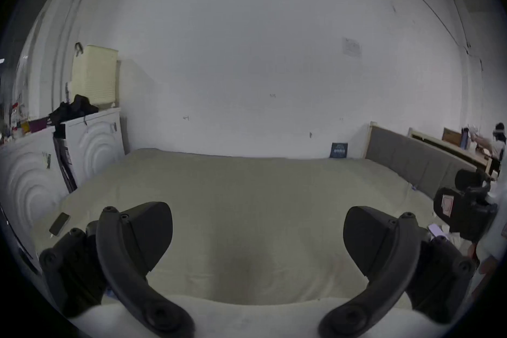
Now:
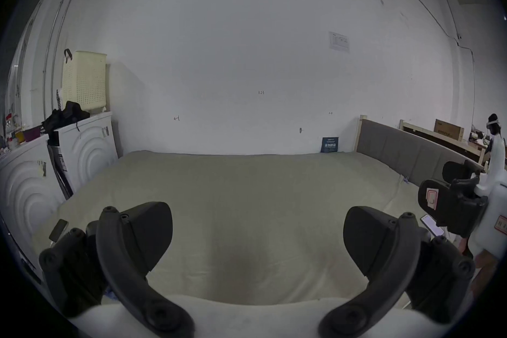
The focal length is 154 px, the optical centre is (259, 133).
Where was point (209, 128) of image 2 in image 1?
[218, 129]
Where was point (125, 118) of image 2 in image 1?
[134, 115]
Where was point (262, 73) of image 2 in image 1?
[273, 76]
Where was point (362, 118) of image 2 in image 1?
[372, 124]
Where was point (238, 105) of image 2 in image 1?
[249, 107]
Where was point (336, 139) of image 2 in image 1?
[345, 145]
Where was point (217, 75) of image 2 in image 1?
[228, 76]
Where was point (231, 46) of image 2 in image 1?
[243, 48]
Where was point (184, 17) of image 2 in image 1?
[196, 17]
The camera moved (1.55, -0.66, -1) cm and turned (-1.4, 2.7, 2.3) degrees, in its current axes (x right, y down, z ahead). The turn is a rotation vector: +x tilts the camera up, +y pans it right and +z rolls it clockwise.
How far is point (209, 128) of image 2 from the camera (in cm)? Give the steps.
Match in image 1: (218, 129)
Lens distortion: small
Without the rotation = (218, 129) rotated by (1.4, -2.7, -2.3) degrees = (210, 127)
Disparity in x = 210 − 209 = 1 px, too small to triangulate
Depth by eye ≈ 112.9 cm
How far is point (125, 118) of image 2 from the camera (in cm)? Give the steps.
Match in image 1: (134, 115)
Lens distortion: too large to triangulate
Depth by eye ≈ 99.8 cm
